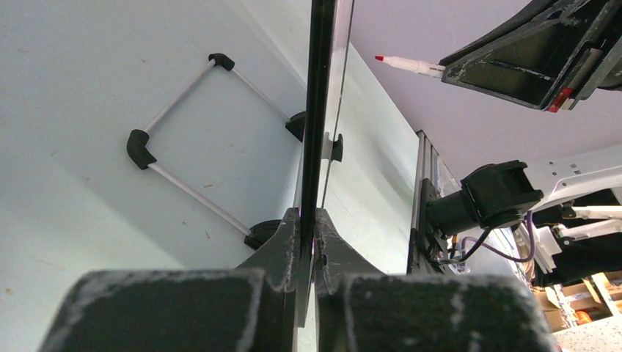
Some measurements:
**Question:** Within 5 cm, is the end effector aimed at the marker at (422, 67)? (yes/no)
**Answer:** no

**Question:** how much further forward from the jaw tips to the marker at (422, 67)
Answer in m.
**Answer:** ~0.154 m

